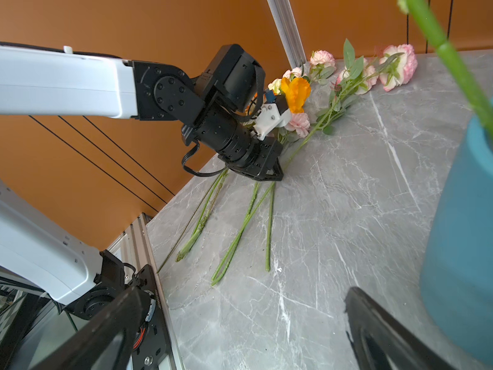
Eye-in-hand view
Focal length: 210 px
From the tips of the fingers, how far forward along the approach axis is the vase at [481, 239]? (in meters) 0.013 meters
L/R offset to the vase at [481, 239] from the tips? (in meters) 0.114 meters to the right
